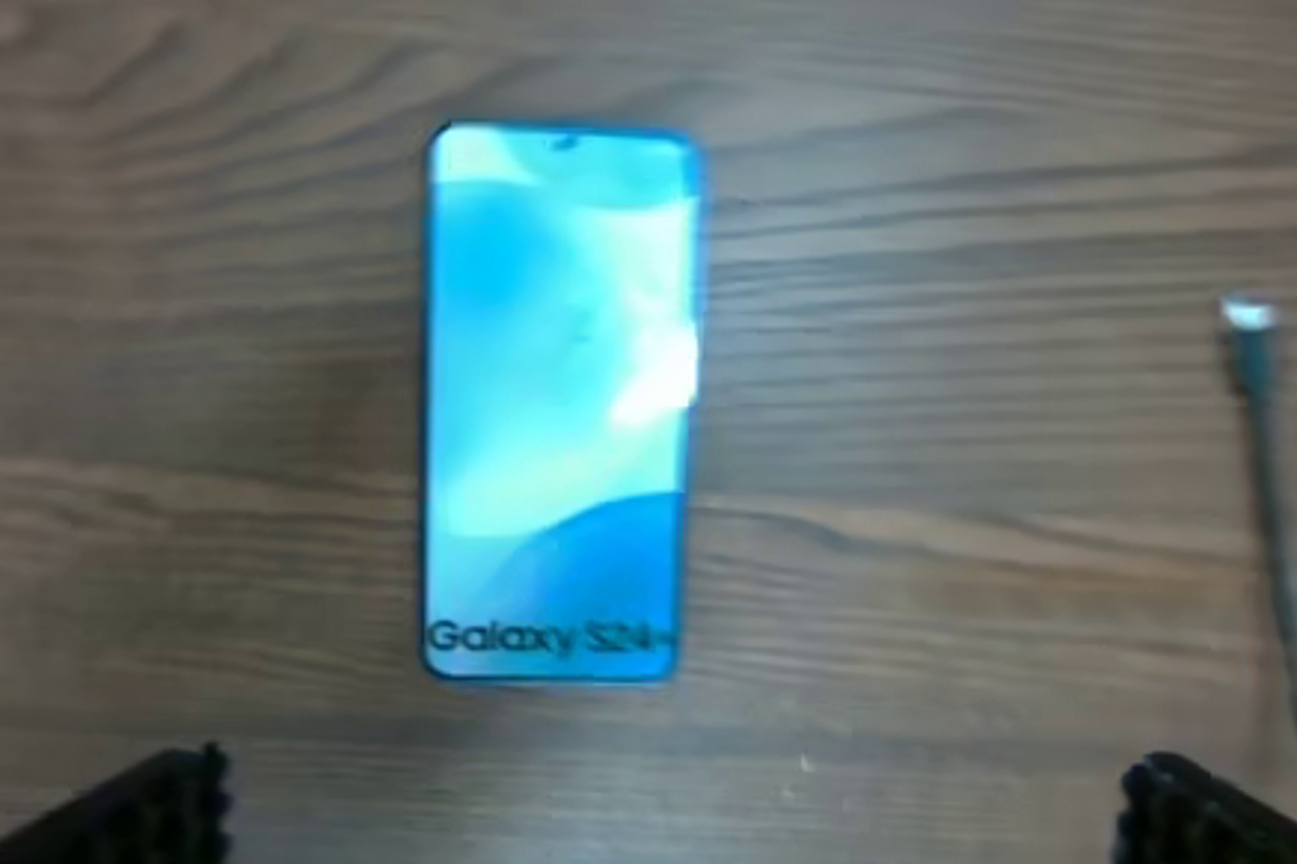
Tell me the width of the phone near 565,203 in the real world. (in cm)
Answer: Approximately 7.5cm
